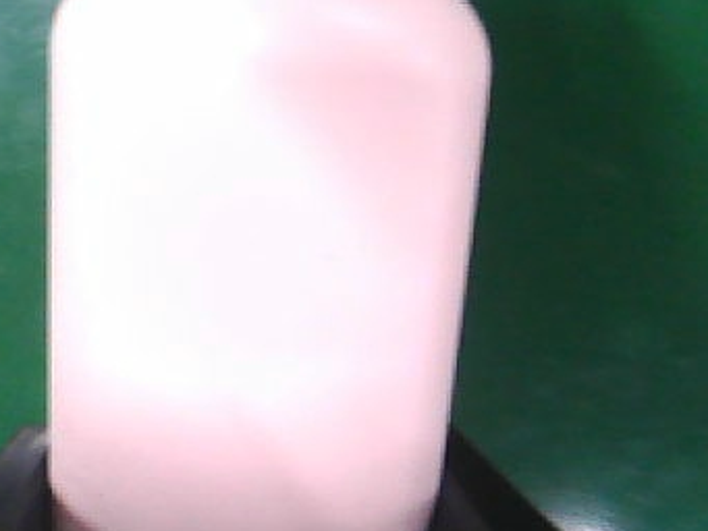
Question: pixel (370, 440) or pixel (652, 401) nearer to camera
1) pixel (652, 401)
2) pixel (370, 440)
Answer: 2)

Question: What depth does the camera see pixel (364, 166) at?
1) 190 millimetres
2) 21 millimetres
3) 43 millimetres
4) 91 millimetres
Answer: 4)

Question: Okay, pixel (567, 312) versus pixel (318, 270): which one's closer to the camera?
1) pixel (567, 312)
2) pixel (318, 270)
Answer: 2)

Question: Check whether the distance from the camera to pixel (289, 353) exceeds 50 millimetres.
1) No
2) Yes
Answer: 2)

Question: How far does the camera sit from pixel (603, 129)?
1) 198 millimetres
2) 357 millimetres
Answer: 1)

Question: How far is it from pixel (603, 129) over to pixel (652, 401)?
1) 57 millimetres
2) 29 millimetres
Answer: 1)

